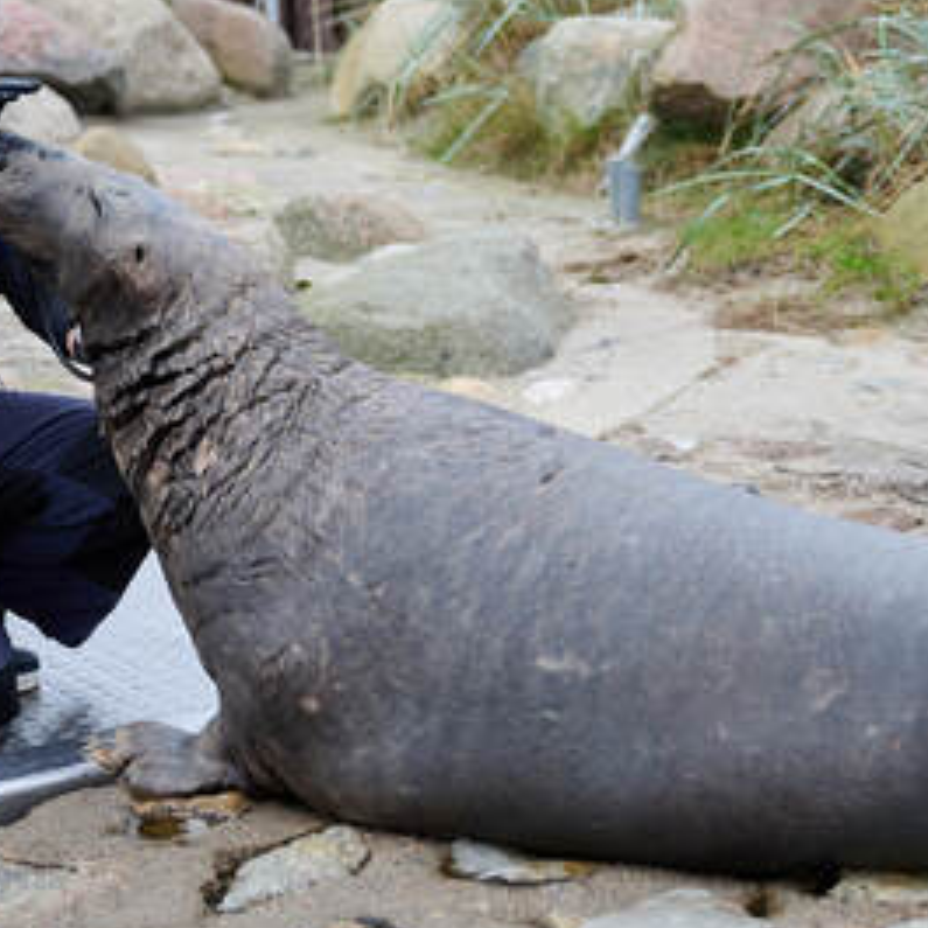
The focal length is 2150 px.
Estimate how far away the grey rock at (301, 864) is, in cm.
263.7
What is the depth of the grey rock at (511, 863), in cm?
258.2
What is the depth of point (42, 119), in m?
7.773
